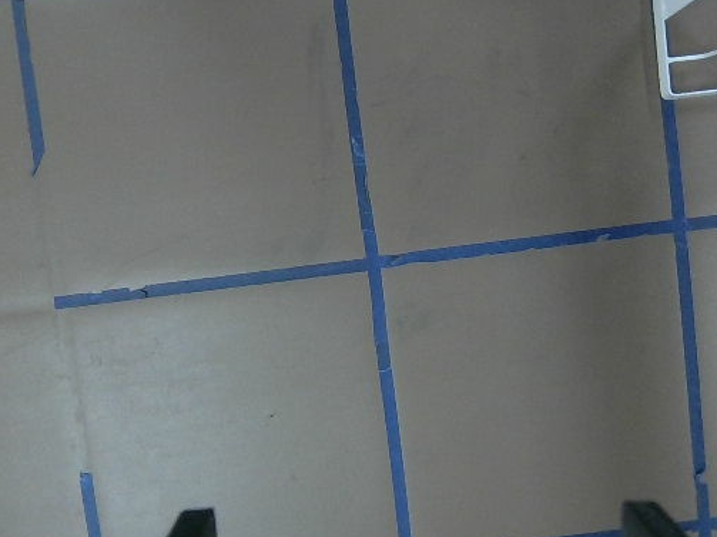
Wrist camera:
(1) Tell me the distance from the viewpoint to point (282, 517). (Unit: m)
Solution: approx. 0.529 m
(2) distance camera point (632, 486)
(Unit: m)
Solution: approx. 0.524 m
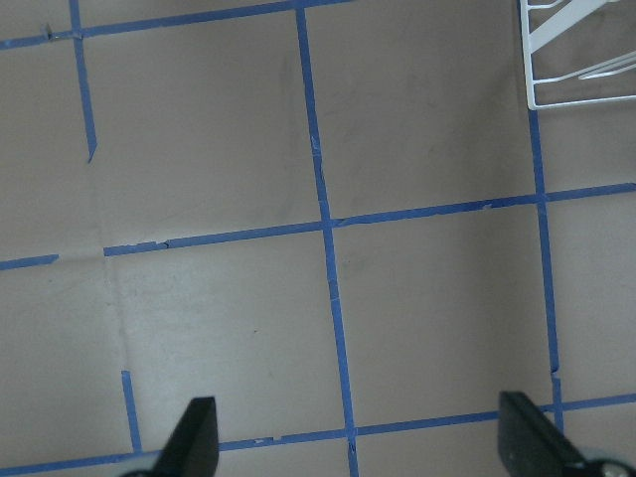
(3) Tell me the distance from the viewpoint to point (160, 184). (Unit: m)
Solution: approx. 0.514 m
(4) distance camera point (171, 225)
(Unit: m)
Solution: approx. 0.517 m
